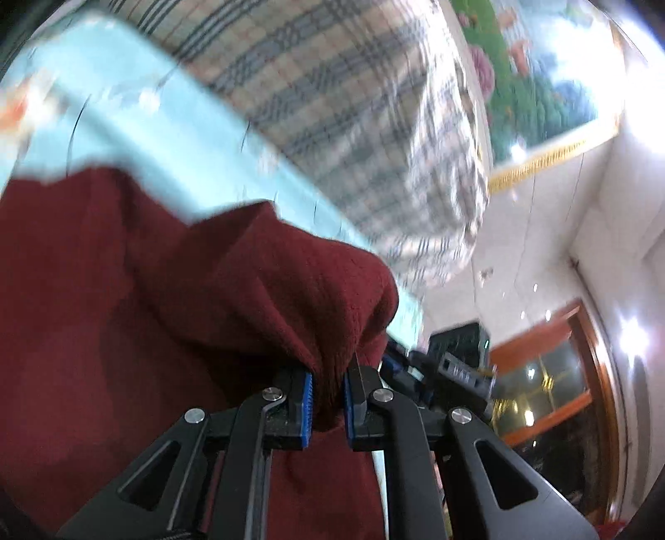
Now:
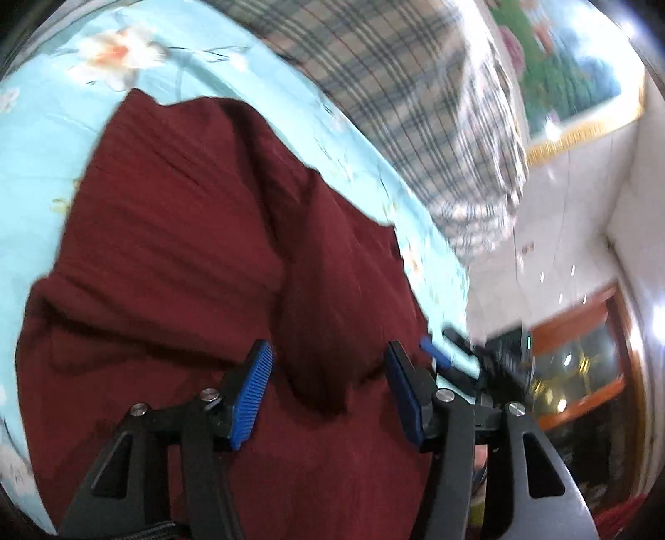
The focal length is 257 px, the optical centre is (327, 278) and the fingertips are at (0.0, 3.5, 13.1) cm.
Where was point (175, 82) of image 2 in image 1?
[68, 140]
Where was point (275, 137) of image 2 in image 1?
[164, 211]
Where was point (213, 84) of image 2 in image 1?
[107, 136]
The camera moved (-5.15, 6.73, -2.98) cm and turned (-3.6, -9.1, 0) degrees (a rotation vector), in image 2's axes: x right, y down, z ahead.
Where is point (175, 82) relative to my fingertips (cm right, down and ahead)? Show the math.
In image 1: (68, 140)
Lens distortion: too large to triangulate
Estimated depth ≈ 15.4 cm
Right of the camera ≈ -14.1 cm
Down from the camera ≈ -18.2 cm
From the fingertips = (right, down, depth) - fingertips = (-14.1, -18.2, 15.4) - (0.0, 3.5, 13.1) = (-14.1, -21.7, 2.3) cm
Would closing now pinch that exact spot? no
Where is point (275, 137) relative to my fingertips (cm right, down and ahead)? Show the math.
In image 1: (164, 211)
Lens distortion: too large to triangulate
Estimated depth ≈ 22.7 cm
Right of the camera ≈ -5.2 cm
Down from the camera ≈ -14.2 cm
From the fingertips = (right, down, depth) - fingertips = (-5.2, -14.2, 22.7) - (0.0, 3.5, 13.1) = (-5.2, -17.7, 9.6) cm
Would closing now pinch that exact spot? no
